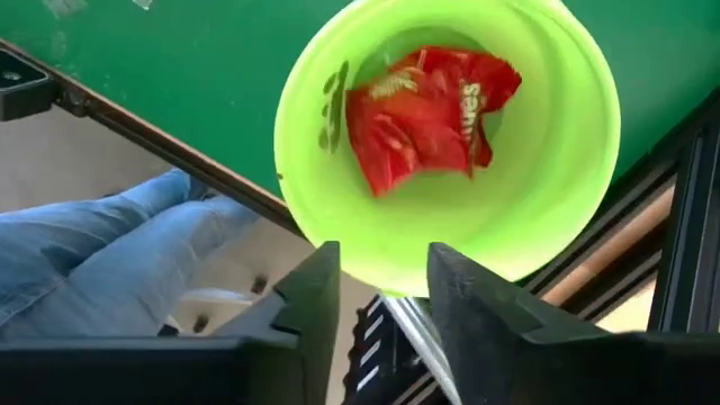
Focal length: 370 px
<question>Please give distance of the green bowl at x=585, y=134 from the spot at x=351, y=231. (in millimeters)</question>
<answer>I get 120 mm.</answer>
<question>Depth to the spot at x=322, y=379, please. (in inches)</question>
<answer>It's roughly 3.2 in from the lens.</answer>
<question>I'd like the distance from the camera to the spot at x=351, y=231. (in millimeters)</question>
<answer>Looks like 200 mm.</answer>
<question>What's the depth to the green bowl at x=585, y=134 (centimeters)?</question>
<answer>Around 16.0 cm.</answer>
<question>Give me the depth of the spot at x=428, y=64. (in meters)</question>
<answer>Roughly 0.229 m.</answer>
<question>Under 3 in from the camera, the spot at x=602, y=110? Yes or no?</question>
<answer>No</answer>
